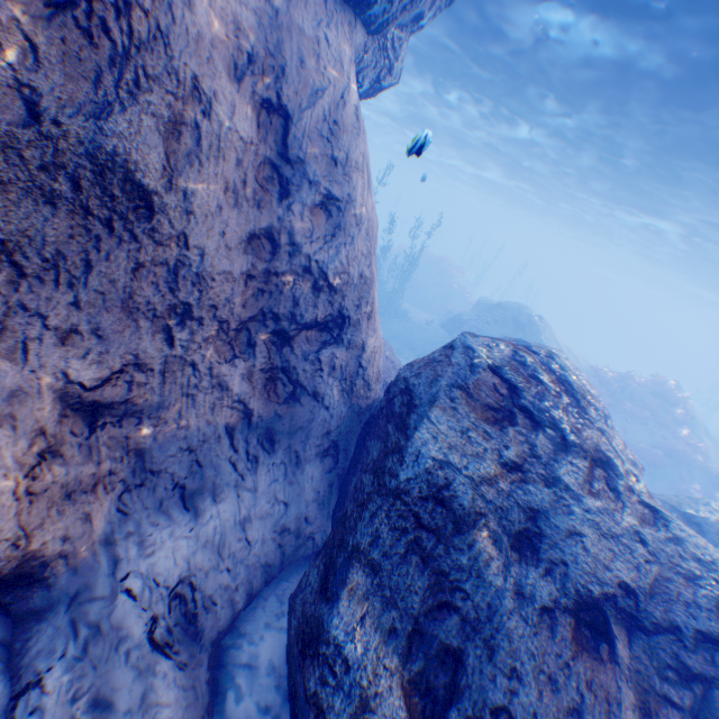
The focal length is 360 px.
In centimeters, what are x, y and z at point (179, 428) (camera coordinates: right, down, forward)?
(-215, 82, 429)

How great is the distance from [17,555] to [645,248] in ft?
140

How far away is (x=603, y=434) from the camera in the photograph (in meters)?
5.44

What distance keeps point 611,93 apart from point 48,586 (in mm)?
17922

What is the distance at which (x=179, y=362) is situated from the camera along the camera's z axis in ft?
13.6

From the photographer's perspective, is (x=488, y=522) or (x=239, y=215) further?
(x=239, y=215)

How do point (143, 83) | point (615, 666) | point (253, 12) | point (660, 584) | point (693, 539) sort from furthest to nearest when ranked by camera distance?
point (693, 539)
point (660, 584)
point (253, 12)
point (615, 666)
point (143, 83)

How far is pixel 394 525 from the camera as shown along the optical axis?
147 inches

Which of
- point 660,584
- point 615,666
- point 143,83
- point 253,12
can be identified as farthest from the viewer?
point 660,584

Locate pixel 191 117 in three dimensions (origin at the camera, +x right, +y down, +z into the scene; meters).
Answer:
(-1.65, -2.38, 3.54)

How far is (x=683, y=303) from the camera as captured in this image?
58.2 meters

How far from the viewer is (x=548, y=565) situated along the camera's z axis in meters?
4.09

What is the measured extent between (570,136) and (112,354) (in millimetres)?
20860

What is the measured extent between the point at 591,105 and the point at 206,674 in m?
18.9

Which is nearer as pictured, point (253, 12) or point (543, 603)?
point (543, 603)

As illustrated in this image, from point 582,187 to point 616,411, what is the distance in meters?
14.6

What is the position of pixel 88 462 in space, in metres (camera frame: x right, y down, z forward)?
(-2.53, 0.96, 3.35)

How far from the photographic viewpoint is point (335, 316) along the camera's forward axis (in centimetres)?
576

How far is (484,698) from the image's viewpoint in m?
3.32

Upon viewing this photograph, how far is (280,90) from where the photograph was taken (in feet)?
15.0

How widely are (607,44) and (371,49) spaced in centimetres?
814

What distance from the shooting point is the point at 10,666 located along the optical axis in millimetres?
2947

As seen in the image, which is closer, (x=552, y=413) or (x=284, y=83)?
(x=284, y=83)
